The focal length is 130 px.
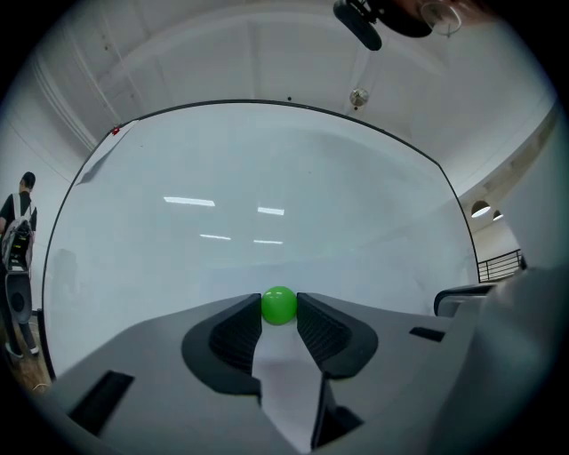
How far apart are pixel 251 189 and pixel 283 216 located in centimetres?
4.7

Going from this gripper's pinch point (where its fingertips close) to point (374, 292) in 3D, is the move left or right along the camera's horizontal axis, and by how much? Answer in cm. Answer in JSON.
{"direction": "right", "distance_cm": 8.9}

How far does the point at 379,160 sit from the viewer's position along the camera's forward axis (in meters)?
0.205

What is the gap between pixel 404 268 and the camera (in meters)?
0.134

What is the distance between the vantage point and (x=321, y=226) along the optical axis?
139mm

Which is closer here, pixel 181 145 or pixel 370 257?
pixel 370 257

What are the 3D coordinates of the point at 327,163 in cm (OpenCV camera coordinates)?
(6.2, -9.0, 17.5)

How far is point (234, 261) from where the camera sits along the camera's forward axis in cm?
11.5

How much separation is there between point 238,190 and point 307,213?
7.9cm

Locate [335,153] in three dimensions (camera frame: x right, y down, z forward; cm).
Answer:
(8.1, -11.6, 18.8)

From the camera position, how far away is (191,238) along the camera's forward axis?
0.116 m

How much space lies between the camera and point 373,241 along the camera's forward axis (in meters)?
0.141

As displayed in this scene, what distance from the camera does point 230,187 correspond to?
14.1 cm

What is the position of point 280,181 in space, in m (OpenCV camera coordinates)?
(-0.004, -0.053, 0.152)

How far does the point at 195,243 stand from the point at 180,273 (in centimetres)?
3.2

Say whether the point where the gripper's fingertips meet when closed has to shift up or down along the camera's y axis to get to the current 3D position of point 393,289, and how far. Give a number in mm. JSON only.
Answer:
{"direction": "down", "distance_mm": 20}

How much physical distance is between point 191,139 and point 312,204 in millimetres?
214

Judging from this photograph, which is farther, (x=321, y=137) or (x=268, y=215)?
(x=321, y=137)

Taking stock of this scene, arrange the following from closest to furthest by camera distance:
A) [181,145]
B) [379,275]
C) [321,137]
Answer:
[379,275] → [181,145] → [321,137]

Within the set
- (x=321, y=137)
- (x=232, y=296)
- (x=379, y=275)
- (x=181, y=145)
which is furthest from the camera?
(x=321, y=137)

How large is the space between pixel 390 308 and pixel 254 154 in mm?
254

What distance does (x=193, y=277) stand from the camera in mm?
104

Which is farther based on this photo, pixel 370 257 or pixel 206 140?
pixel 206 140

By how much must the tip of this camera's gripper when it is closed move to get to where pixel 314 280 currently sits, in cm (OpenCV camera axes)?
(2.0, -0.4, 0.8)

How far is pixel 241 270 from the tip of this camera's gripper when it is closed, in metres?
0.048

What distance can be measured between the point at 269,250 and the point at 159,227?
0.123 meters

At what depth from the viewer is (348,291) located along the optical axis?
0.385 ft
